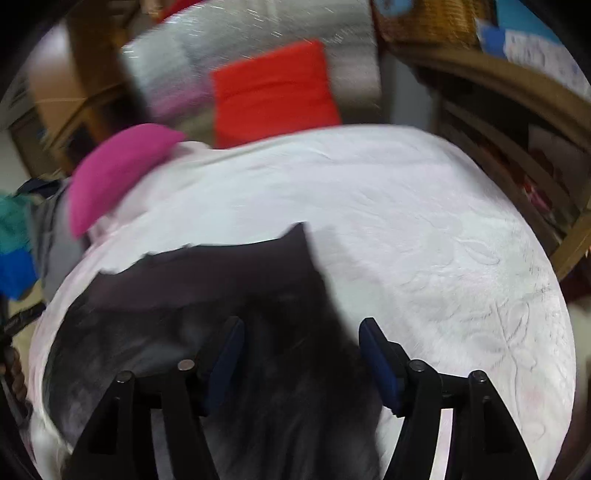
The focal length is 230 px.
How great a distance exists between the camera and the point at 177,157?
1.617 ft

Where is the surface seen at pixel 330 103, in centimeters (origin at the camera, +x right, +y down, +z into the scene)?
(8.8, -47.0, 56.1)

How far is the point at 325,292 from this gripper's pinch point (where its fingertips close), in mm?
72

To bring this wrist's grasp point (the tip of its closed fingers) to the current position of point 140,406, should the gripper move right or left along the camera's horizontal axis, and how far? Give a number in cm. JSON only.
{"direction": "left", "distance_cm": 5.7}

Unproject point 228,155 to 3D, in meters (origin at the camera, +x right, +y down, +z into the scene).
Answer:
(-0.180, -0.261, 0.500)

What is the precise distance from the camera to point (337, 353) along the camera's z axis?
0.166 m

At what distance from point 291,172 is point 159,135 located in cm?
35.6

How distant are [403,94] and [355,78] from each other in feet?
0.710

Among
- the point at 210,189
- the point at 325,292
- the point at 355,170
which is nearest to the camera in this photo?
the point at 325,292

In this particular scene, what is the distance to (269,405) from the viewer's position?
0.463 ft

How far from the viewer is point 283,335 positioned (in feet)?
0.585

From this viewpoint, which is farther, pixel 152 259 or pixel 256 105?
pixel 256 105

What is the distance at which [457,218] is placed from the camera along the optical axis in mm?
261

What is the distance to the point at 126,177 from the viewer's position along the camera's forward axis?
16.09 inches

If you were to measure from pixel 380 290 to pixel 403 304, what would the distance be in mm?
29

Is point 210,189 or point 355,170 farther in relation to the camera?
point 210,189

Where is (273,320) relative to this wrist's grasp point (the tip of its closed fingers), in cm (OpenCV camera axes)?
(-2.4, 1.4, 5.8)

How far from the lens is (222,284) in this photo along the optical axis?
229mm

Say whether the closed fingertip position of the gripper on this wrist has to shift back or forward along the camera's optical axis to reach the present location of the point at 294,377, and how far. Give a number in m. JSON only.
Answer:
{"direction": "forward", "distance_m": 0.026}

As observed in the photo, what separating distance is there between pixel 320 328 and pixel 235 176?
37.6cm

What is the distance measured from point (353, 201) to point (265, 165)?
0.733ft

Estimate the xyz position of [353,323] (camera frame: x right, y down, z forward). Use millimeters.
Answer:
(50, 60, 207)

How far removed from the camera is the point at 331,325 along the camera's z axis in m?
0.181

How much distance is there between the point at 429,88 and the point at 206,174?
0.874 metres

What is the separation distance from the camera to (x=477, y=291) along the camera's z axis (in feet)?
0.642

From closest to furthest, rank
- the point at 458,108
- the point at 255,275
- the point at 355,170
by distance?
the point at 255,275
the point at 355,170
the point at 458,108

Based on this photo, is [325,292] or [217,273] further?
[217,273]
